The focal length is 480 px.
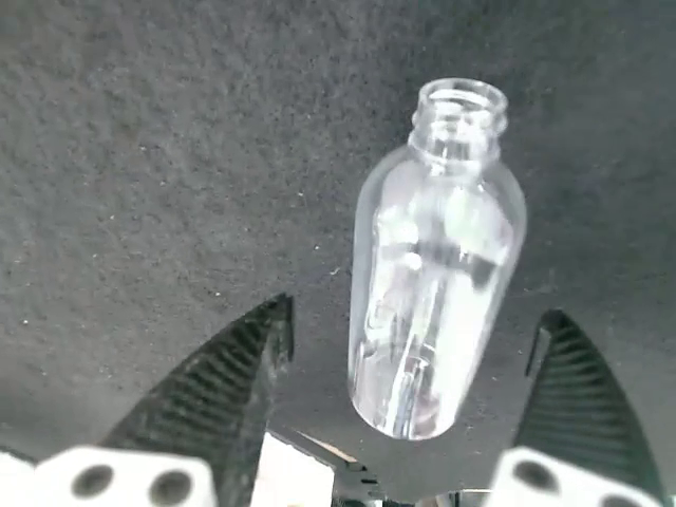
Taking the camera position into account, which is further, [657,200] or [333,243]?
[333,243]

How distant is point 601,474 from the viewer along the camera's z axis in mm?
74

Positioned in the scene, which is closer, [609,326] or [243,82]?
[243,82]

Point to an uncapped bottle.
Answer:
(435, 265)

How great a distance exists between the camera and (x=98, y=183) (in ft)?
0.513

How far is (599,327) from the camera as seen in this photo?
0.539 ft

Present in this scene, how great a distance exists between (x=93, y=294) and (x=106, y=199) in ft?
0.176

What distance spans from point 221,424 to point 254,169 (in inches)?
3.11

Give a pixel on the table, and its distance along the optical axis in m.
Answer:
(138, 158), 0.147 m

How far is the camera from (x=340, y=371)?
20.5cm

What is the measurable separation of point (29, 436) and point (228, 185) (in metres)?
0.258

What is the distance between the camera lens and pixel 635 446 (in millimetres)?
79

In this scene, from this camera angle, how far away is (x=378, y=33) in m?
0.113

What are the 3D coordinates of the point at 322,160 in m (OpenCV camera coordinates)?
(-0.003, -0.026, 0.138)

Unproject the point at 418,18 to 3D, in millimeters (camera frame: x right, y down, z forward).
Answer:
(20, -52, 109)

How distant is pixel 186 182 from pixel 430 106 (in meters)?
0.079

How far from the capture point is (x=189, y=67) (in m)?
0.125

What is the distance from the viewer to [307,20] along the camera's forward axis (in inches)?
4.46
